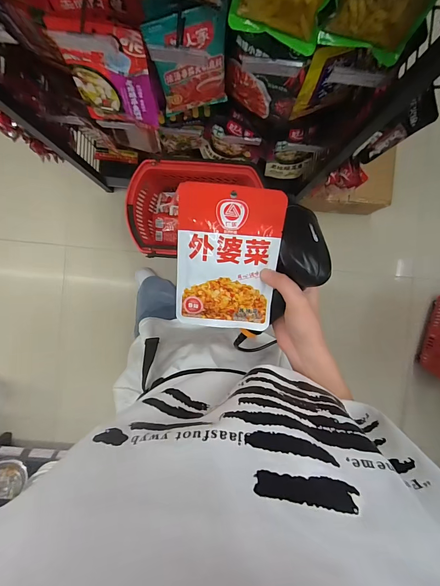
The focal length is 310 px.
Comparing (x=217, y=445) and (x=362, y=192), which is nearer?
(x=217, y=445)

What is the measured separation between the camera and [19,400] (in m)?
1.552

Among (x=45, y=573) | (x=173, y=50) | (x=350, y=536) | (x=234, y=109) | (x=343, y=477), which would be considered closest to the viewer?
(x=45, y=573)

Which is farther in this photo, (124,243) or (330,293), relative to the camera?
(330,293)

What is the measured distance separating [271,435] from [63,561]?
0.155 meters

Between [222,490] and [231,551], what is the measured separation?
36mm

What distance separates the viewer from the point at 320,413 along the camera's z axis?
30.2 cm

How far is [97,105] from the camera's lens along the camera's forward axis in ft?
2.368

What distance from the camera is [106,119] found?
78.6cm

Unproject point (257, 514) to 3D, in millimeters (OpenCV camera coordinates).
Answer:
(24, 142, 204)

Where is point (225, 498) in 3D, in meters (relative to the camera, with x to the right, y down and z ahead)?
(0.004, 0.136, 0.212)

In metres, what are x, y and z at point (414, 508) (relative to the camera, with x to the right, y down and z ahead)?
(0.136, 0.151, 0.221)

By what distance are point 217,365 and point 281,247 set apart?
19.3cm

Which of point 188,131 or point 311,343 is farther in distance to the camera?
point 188,131

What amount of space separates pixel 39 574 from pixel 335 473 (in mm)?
195

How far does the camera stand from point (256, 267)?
356 millimetres

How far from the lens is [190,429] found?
0.856 feet

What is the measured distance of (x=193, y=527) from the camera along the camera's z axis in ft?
0.636

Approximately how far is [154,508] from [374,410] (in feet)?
0.843

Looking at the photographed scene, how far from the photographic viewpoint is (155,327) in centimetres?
57.6

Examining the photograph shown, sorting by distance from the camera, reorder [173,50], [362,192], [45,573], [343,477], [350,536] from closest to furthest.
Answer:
[45,573] → [350,536] → [343,477] → [173,50] → [362,192]

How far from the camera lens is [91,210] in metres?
1.441

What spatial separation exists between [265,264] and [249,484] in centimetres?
21.8
